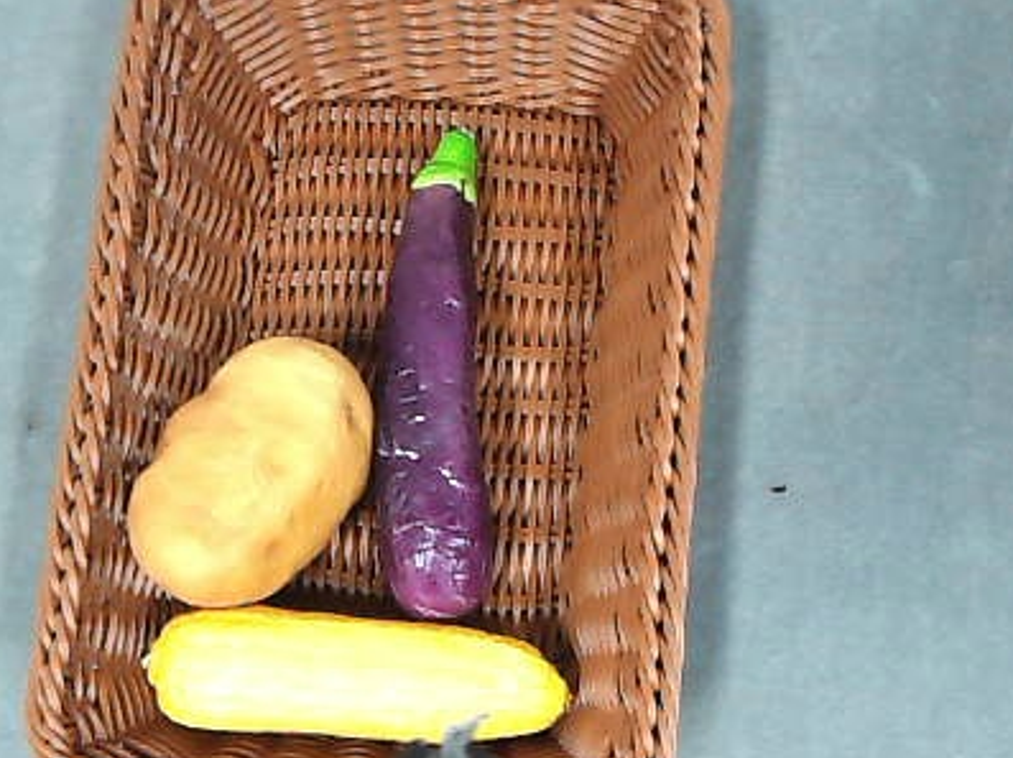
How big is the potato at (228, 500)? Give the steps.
Actual size ~ 8.9 cm
Endpoints: (153, 576), (355, 374)
Size in pixels = sqrt((355 - 153)**2 + (576 - 374)**2) = 286 px
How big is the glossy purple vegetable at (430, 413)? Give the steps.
Actual size ~ 15.3 cm
Endpoints: (419, 173), (440, 617)
Size in pixels = sqrt((440 - 419)**2 + (617 - 173)**2) = 444 px
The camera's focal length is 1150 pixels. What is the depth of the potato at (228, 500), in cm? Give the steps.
Distance = focal length * actual size / size in pixels = 1150 * 8.9 / 286 = 35.8 cm
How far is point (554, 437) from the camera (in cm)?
40.7
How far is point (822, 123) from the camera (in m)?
0.427
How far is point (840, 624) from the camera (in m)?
0.401
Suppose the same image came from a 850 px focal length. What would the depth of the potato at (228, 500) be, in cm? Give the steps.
Distance = focal length * actual size / size in pixels = 850 * 8.9 / 286 = 26.5 cm
